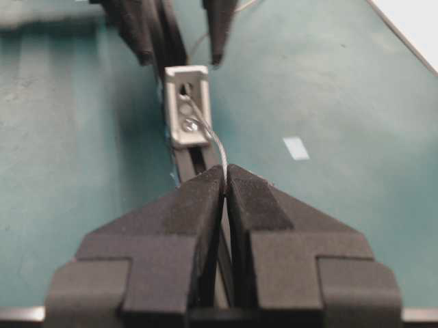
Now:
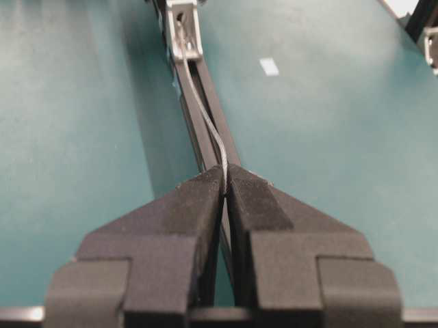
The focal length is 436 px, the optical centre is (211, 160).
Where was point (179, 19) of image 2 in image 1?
[183, 92]
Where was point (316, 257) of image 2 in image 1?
on the gripper
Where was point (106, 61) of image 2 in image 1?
[91, 137]
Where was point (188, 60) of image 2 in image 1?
[192, 145]
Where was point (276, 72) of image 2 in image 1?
[306, 156]
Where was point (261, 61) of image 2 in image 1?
[286, 141]
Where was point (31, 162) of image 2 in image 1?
out of view
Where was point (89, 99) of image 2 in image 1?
[64, 189]
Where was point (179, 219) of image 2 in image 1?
on the gripper
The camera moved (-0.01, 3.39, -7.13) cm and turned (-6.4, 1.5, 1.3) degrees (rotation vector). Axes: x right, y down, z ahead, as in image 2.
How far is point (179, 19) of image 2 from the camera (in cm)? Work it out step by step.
Match in image 1: (183, 92)
Lens distortion: small
With the camera's turn undone = (183, 92) rotated by (6.4, -1.5, -1.3) degrees = (169, 42)
Parallax in y = 42 - 19 = 23 px
Pixels from centre = 42 - 160 = -118 px
Depth = (focal length * move down - pixels from centre * move ahead) / parallax = (436 * 3.39 - (-118) * (-7.13)) / 23 = (1478.04 - 841.34) / 23 = 636.7 / 23 = 27.7 cm
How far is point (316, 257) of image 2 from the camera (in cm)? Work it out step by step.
Match in image 1: it moves with the camera, so can't triangulate
Depth ~ 6.2 cm
